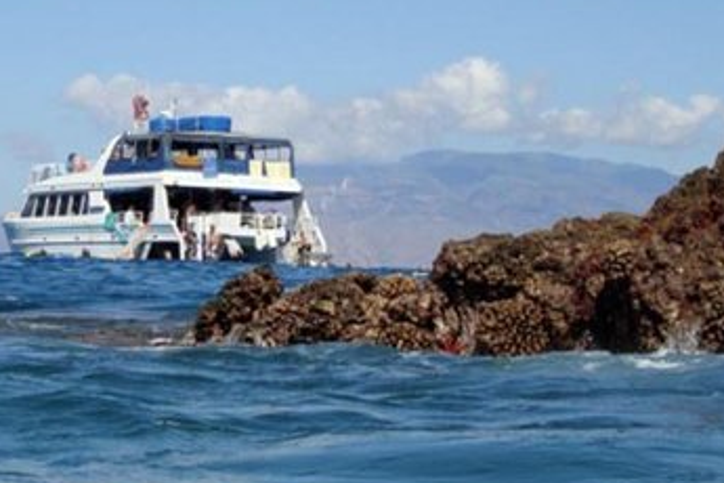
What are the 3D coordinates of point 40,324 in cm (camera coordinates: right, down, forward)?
(-385, 100, 1923)

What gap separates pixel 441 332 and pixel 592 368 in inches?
104

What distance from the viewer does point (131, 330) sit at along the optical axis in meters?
18.5

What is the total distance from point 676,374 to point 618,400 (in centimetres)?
169

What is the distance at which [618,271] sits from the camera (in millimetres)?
15430

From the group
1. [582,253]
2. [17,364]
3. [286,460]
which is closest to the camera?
[286,460]

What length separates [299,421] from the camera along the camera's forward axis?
10321 millimetres

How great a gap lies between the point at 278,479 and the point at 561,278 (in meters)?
8.43

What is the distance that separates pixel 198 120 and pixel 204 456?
53.7m

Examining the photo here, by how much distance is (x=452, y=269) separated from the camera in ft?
53.0

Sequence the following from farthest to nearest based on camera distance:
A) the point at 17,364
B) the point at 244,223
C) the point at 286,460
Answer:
the point at 244,223 > the point at 17,364 > the point at 286,460

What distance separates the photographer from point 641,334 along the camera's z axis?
1531 centimetres

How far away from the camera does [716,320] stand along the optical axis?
48.8ft

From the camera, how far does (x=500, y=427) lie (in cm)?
1010

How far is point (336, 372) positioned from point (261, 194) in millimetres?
46623

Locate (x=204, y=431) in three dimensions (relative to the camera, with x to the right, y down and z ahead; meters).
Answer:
(-0.94, 1.14, 9.66)

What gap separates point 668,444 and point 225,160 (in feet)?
171

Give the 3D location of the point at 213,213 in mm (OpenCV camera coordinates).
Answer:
(-5409, -1030, 58693)

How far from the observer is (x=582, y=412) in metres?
10.9

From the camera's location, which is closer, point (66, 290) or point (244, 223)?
point (66, 290)

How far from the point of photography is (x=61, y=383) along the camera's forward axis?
11941 mm

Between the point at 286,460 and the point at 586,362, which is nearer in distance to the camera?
the point at 286,460

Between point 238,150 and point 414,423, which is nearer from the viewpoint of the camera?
point 414,423
